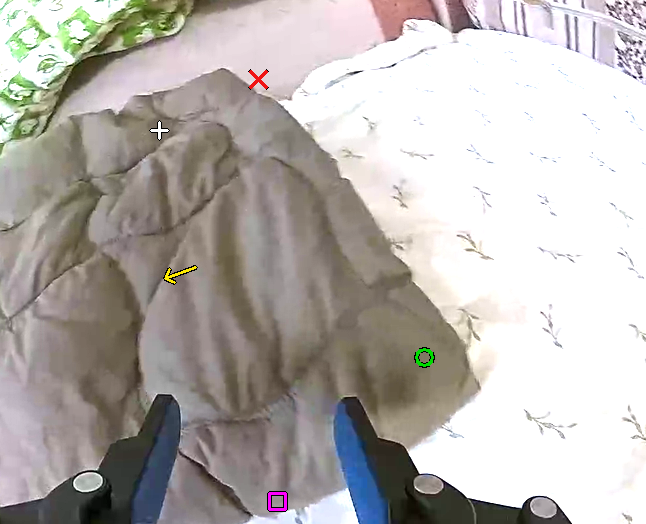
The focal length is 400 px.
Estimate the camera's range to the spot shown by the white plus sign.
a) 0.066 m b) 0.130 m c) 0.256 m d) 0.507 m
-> c
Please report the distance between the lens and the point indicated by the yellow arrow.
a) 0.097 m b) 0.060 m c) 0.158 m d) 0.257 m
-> c
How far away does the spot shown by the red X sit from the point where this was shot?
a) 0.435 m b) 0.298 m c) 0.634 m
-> a
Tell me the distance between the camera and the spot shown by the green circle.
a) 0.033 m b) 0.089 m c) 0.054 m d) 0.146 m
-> d
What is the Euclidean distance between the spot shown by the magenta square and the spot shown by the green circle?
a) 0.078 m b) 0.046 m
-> a
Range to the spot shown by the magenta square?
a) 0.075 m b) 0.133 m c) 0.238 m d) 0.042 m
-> b
